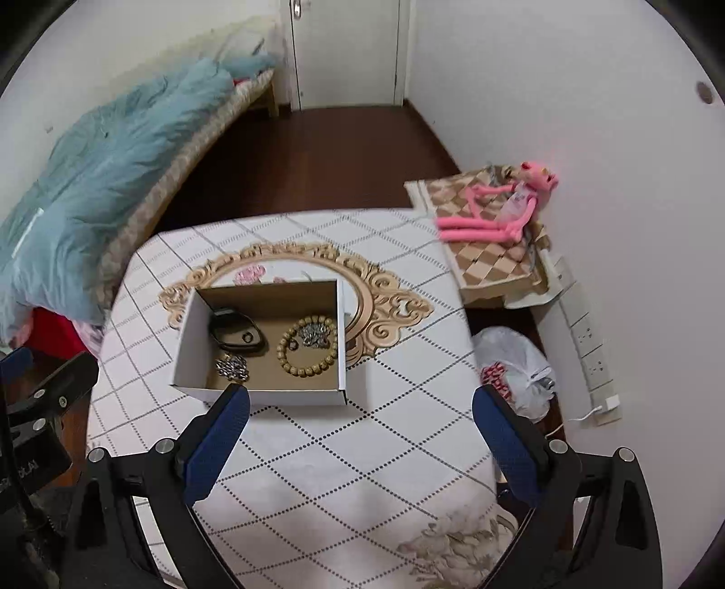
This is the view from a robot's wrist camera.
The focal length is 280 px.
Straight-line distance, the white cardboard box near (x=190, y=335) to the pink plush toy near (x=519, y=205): 793 mm.
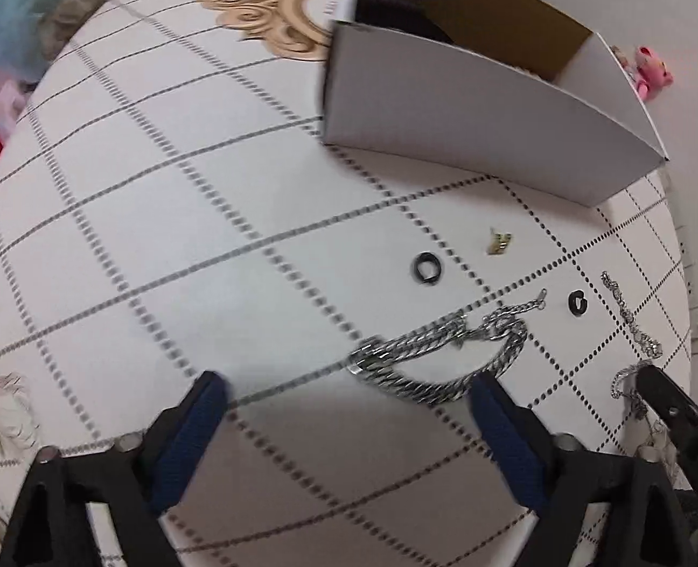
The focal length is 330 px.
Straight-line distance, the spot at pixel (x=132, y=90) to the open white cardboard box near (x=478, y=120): 195 mm.
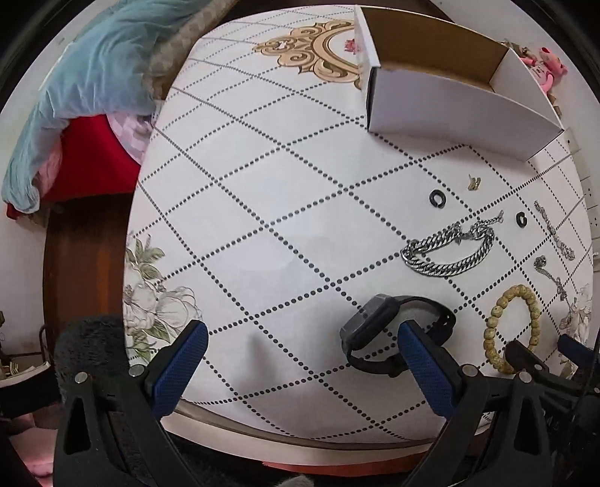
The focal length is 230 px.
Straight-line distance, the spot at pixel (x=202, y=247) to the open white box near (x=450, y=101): 219 mm.
